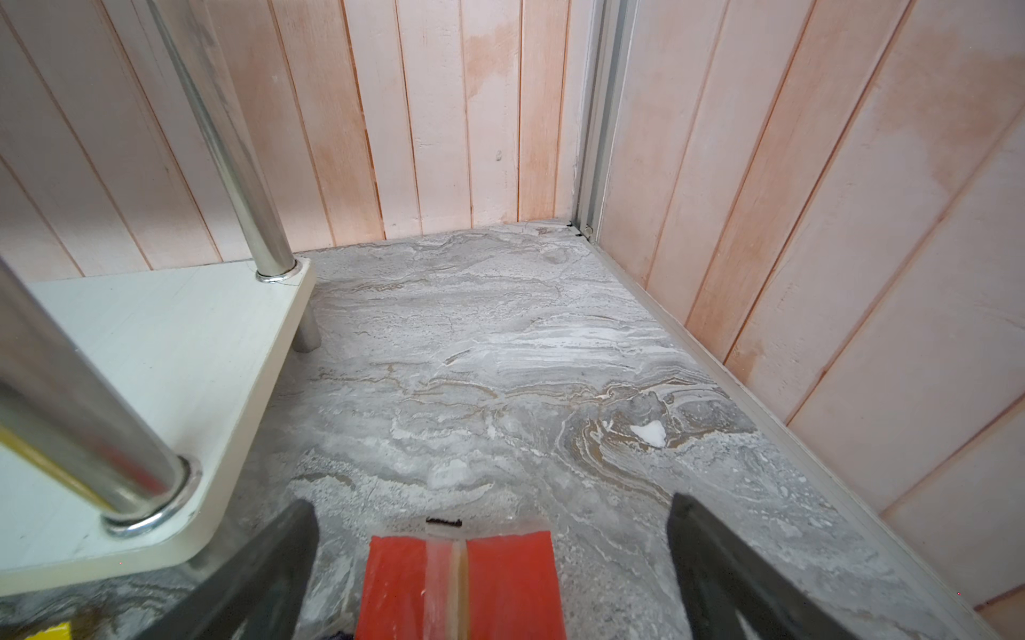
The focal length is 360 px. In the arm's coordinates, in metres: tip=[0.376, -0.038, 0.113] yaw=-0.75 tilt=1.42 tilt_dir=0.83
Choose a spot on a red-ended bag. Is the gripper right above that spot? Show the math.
Red-ended bag: pixel (461, 588)
Going straight down, the gripper lands at: (502, 634)
Offset right in the image ≈ -0.019 m
Offset up in the image ≈ 0.016 m
Image right, in the arm's axes = (cos(yaw), sin(yaw)) = (cos(-0.75), sin(-0.75)) = (0.732, -0.682)
Image up, in the arm's axes = (-sin(yaw), cos(yaw)) = (0.682, 0.732)
Move = offset right · image right + offset up · image up = -0.019 · (0.732, -0.682) + 0.016 · (0.682, 0.732) = (-0.003, 0.025) m
New position = tip + move = (0.376, -0.038) + (-0.003, 0.025) = (0.373, -0.013) m
Distance to move = √((-0.003)² + 0.025²) = 0.025 m
Lined up (within 0.02 m)? 0.025 ≥ 0.02, so no
